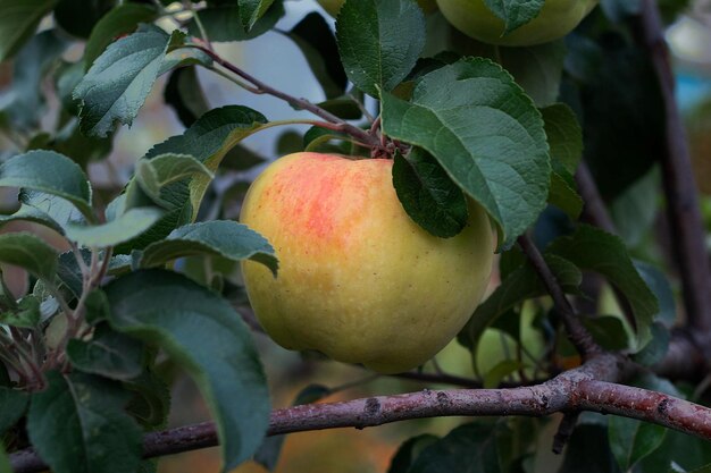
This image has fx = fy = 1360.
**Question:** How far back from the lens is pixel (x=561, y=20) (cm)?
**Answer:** 48.1

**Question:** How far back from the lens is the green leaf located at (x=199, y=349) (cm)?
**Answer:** 36.9

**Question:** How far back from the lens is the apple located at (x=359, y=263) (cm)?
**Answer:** 42.2

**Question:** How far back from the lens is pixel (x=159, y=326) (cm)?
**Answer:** 37.4

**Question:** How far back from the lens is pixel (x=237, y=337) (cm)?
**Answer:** 37.5

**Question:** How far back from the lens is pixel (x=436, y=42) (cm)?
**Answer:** 53.0

